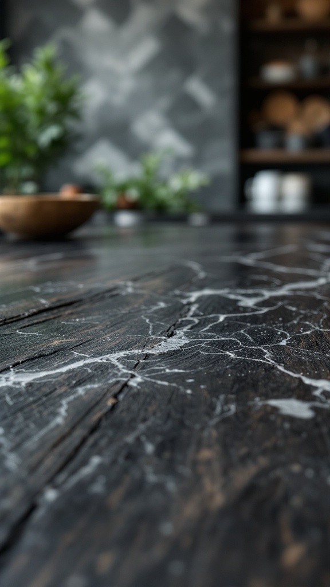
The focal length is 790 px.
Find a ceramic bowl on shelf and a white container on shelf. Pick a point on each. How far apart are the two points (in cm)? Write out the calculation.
Ceramic bowl on shelf: pixel (278, 72), depth ≈ 203.1 cm
White container on shelf: pixel (264, 192), depth ≈ 199.1 cm
Offset across the image ≈ 31.7 cm
Depth offset = 203.1 − 199.1 = 4.0 cm
Distance = √(offset across the image² + depth offset²) = √(31.7² + 4.0²) = 32.0 cm
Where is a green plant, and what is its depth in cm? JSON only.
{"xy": [151, 188], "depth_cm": 203.1}
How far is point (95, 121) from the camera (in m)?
2.200
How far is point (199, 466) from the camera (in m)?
0.815
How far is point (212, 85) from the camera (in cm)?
213.3
